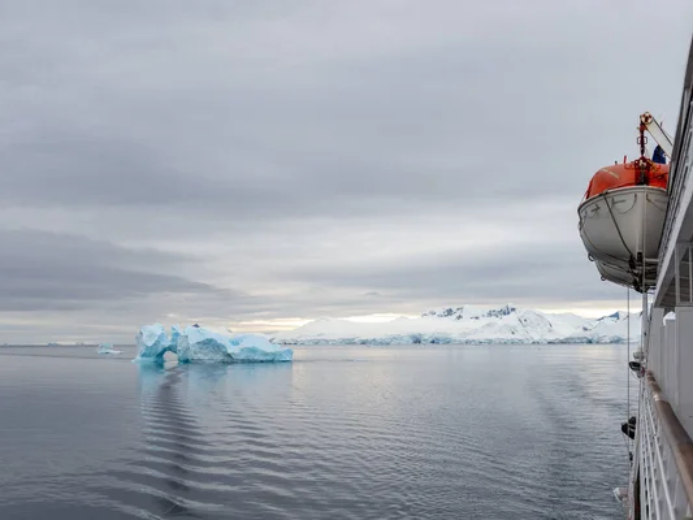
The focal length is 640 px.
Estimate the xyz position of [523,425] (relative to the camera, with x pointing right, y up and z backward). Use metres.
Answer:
(6.55, -6.15, -23.71)

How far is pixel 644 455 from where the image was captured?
813 centimetres

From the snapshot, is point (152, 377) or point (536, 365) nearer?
point (152, 377)

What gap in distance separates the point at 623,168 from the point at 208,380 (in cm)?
3843

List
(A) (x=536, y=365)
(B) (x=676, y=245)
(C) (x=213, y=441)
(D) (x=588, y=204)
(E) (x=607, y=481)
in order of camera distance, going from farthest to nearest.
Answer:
(A) (x=536, y=365) > (C) (x=213, y=441) > (E) (x=607, y=481) > (D) (x=588, y=204) > (B) (x=676, y=245)

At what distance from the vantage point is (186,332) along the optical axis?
216 feet

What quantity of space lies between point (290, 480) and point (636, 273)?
8.76 m

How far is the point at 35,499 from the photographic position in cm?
1288

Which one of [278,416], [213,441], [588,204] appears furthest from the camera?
[278,416]

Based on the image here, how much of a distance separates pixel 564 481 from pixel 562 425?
30.7 ft

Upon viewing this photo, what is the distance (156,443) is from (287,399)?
1371cm

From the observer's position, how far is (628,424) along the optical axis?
16727 mm

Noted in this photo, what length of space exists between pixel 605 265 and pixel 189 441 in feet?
43.1

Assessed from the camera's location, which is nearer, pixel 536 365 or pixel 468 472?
pixel 468 472

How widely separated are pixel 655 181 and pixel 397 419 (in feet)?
51.5

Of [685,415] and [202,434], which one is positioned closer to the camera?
[685,415]

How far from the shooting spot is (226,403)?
30397mm

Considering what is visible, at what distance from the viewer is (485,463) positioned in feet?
55.1

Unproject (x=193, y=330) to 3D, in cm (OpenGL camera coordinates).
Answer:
(-1604, -740, -6598)

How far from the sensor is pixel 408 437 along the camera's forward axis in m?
21.0

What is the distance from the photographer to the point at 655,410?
403 cm

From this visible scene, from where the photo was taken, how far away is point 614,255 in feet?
43.0

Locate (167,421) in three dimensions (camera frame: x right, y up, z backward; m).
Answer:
(-6.92, -6.24, -24.32)
